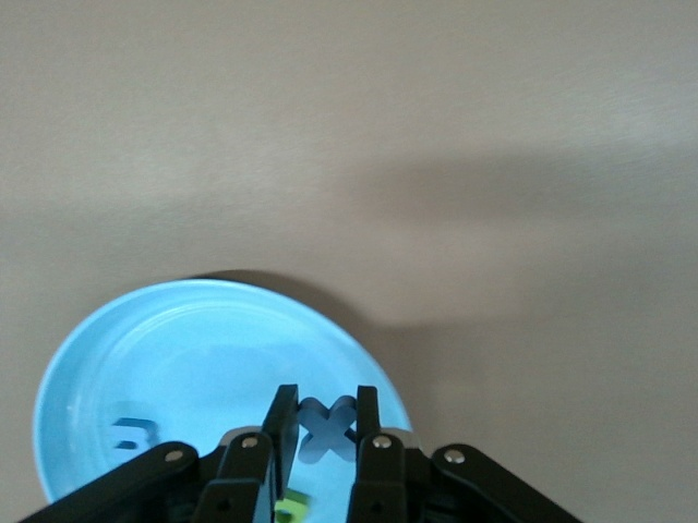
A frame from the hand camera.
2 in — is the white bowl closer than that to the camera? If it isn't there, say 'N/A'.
N/A
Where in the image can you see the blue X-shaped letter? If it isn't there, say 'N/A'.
(328, 430)
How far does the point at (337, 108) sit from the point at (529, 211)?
Roughly 4.1 in
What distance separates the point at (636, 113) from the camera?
Roughly 7.6 in
